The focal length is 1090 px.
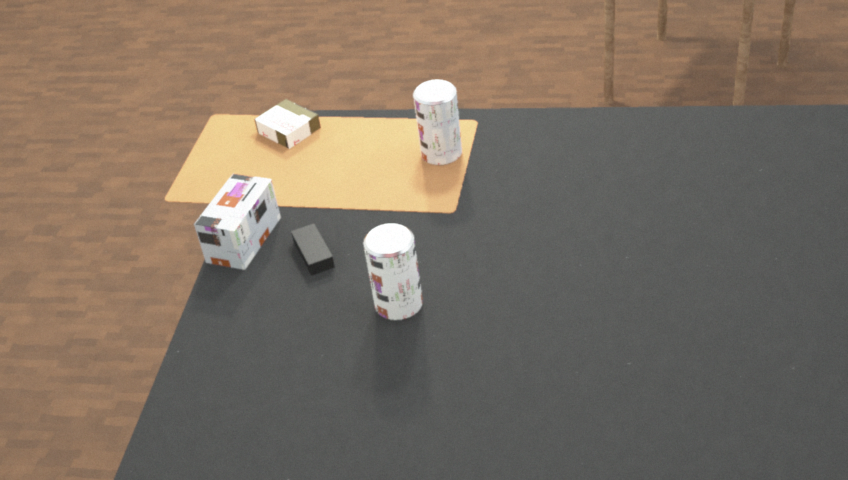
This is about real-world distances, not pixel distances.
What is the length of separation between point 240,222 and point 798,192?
811 millimetres

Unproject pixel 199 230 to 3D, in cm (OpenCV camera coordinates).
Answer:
(-32.2, -1.4, 155.9)

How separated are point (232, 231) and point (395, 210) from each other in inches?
10.09

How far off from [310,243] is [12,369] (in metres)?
1.325

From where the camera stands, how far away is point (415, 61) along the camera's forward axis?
3442 millimetres

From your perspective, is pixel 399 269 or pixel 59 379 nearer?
pixel 399 269

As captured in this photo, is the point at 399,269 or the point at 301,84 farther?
the point at 301,84

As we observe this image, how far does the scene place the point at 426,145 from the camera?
1.701m

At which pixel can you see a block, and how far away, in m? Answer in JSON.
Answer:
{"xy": [313, 249], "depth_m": 1.568}

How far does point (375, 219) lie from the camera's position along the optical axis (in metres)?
1.640

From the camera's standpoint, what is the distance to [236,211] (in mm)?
1566

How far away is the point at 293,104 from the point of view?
184.6 centimetres

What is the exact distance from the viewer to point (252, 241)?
1591 millimetres

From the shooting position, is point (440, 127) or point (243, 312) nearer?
point (243, 312)

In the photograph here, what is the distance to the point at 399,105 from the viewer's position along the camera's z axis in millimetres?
3262

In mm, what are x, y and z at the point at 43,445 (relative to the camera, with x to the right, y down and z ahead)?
(-837, 452, 2392)

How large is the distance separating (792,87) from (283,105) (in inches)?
72.30

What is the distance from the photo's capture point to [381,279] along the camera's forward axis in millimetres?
1422
